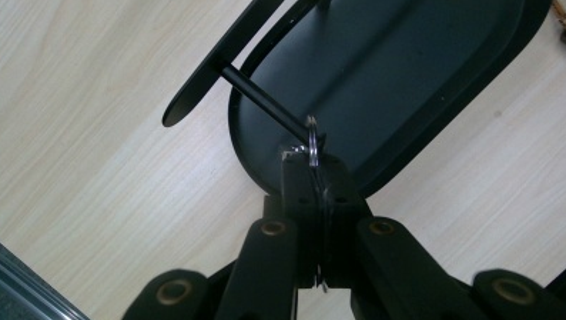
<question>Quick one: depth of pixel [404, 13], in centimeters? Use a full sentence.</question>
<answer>The z-distance from the camera to pixel [404, 13] is 26.4 centimeters.</answer>
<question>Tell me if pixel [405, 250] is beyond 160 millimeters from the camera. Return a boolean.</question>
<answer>false</answer>
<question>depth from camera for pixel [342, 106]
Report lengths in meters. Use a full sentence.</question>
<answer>The estimated depth of pixel [342, 106] from the camera is 0.275 meters.</answer>
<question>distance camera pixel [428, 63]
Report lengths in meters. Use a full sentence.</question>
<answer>Along the camera's viewing axis, pixel [428, 63] is 0.270 meters out.</answer>
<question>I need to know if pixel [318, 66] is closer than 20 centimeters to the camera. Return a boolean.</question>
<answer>false</answer>
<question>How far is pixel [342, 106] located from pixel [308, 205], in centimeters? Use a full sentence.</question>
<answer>Measured point to point, pixel [342, 106] and pixel [308, 205] are 20.5 centimeters apart.</answer>
